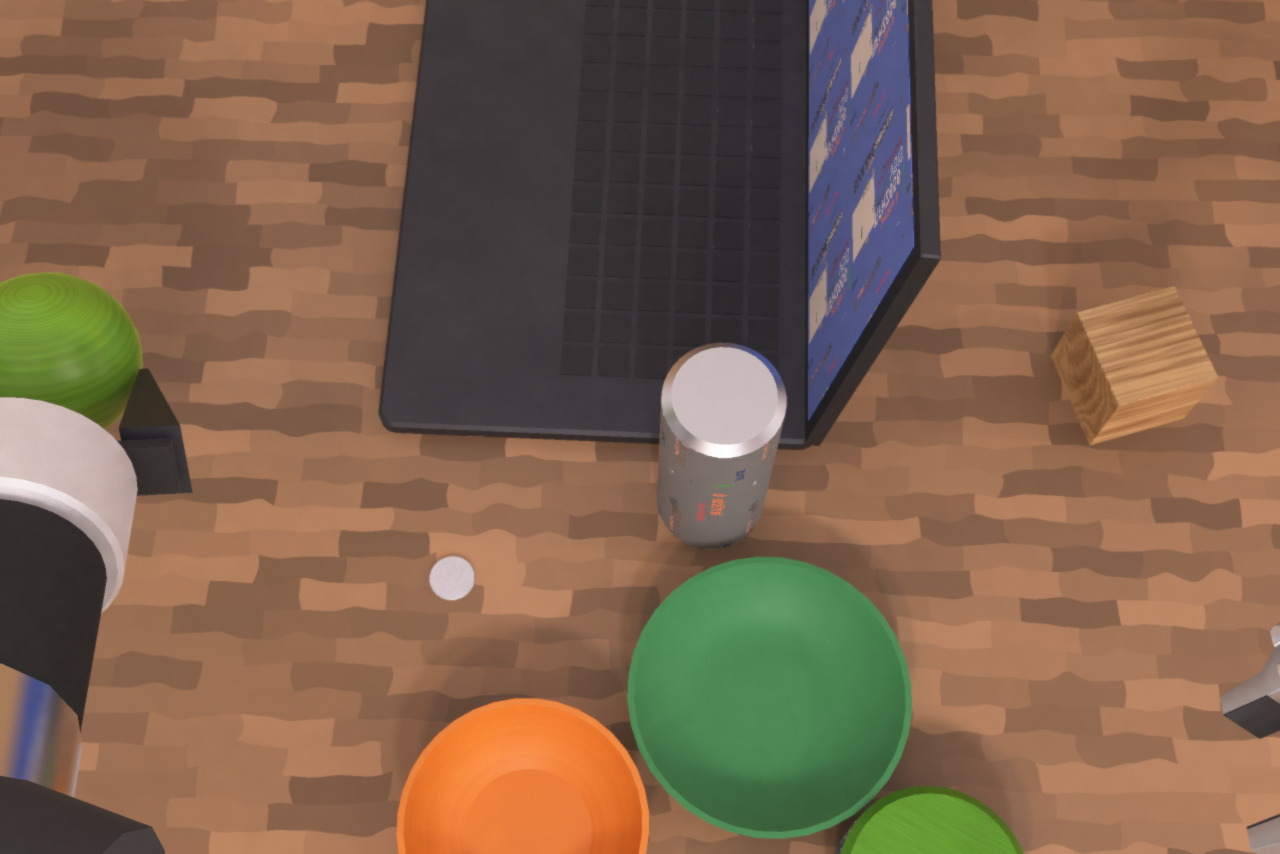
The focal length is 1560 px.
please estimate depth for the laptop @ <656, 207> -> 0.828 m
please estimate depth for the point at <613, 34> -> 0.871 m
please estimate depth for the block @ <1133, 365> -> 0.752 m
